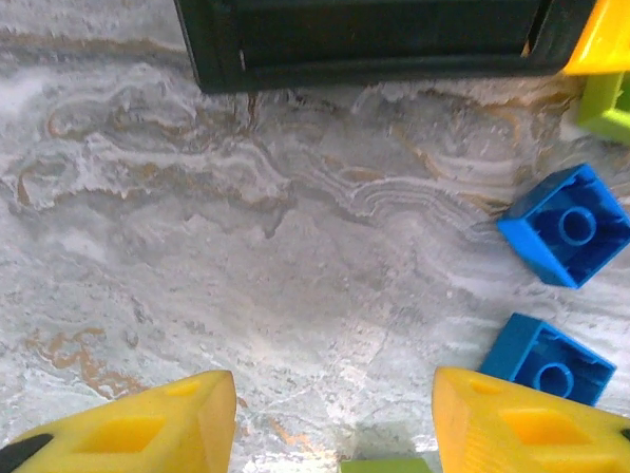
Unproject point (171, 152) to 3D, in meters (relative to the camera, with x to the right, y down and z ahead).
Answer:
(-0.054, -0.032, 0.157)

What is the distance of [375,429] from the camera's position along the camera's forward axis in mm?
157

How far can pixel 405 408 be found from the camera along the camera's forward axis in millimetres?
158

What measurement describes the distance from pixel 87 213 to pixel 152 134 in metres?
0.038

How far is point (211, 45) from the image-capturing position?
0.120 m

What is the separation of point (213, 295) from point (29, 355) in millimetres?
70

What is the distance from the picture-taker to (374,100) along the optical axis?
16.1cm

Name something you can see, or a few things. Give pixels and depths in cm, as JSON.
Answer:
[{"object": "black bin", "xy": [374, 29], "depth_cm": 12.4}]

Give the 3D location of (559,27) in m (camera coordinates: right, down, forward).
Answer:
(0.075, -0.064, 0.123)

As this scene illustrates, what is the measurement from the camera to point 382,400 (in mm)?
157

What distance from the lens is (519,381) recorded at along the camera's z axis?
142 mm

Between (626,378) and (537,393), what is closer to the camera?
(537,393)

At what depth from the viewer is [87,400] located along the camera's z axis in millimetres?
152

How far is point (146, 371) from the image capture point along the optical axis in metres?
0.154

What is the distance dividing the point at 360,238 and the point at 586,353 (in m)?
0.088

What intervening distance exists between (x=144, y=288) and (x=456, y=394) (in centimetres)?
12.0

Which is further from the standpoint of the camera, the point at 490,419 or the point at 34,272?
the point at 34,272

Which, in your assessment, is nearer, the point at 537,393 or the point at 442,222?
the point at 537,393
